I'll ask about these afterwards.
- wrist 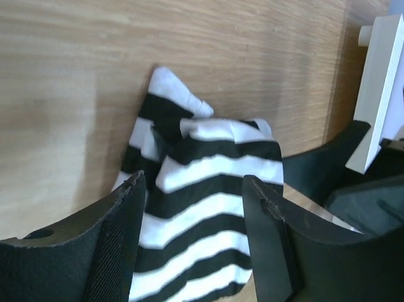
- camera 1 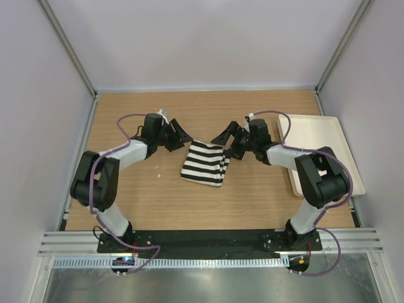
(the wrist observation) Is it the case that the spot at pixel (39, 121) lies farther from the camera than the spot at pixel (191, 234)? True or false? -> False.
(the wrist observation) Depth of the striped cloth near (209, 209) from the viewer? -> 24.3 cm.
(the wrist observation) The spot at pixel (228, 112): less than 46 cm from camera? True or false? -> True.
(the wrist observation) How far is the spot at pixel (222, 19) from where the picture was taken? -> 24.5 cm.
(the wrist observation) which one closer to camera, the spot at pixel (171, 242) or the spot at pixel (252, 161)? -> The spot at pixel (171, 242).
